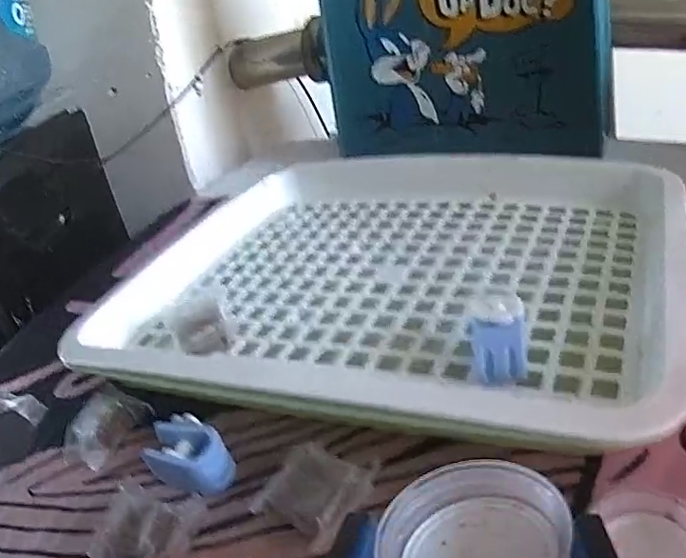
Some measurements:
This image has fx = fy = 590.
* **distance camera to the loose candies near (x=315, y=487) (inches):** 7.6
* **the speaker near (x=6, y=229)/point (x=123, y=41) farther from lens:** point (x=123, y=41)
* **est. distance the speaker near (x=6, y=229) to the loose candies near (x=315, y=487) (inches):** 18.0
* **Euclidean point (x=51, y=490)–point (x=147, y=408) (inches):** 2.7
* **distance from camera to point (x=100, y=281) (inches):** 18.2
* **point (x=51, y=490) depth (from camera) (inches):** 9.9
